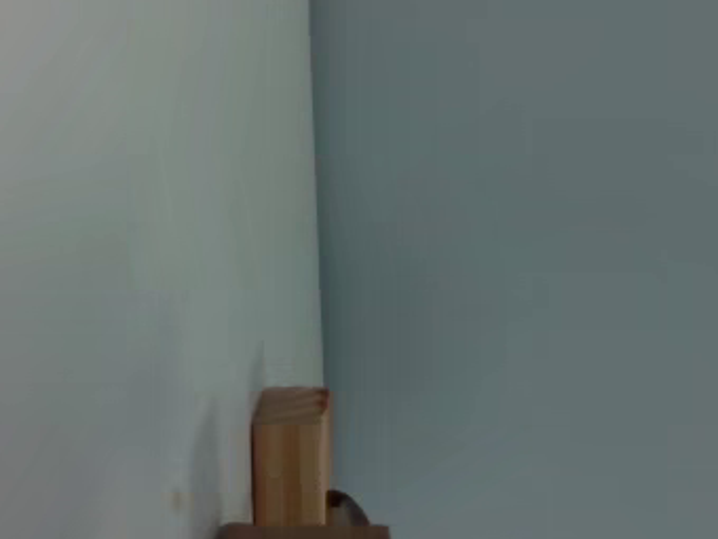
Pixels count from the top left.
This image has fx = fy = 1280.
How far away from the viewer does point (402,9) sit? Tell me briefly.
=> From the lens, point (402,9) is about 18.2 inches away.
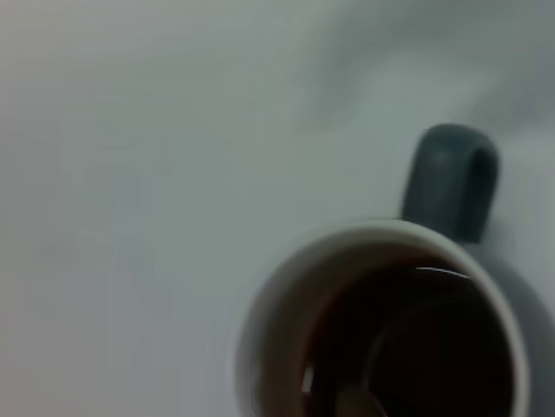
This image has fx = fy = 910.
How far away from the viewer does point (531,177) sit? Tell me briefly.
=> From the lens, point (531,177) is about 10.8 inches away.
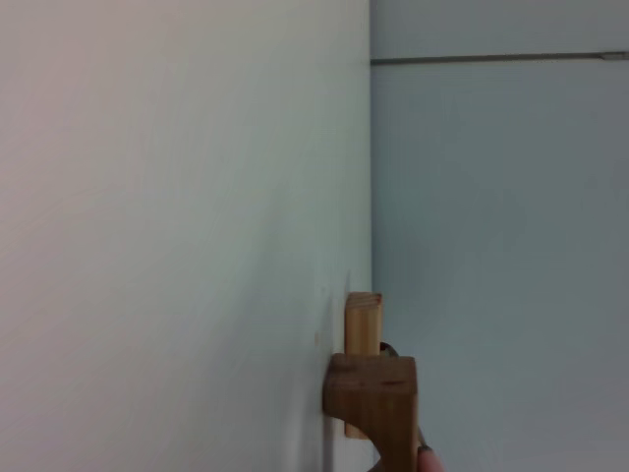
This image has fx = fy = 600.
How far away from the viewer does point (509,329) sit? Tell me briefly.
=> From the lens, point (509,329) is about 20.0 inches away.
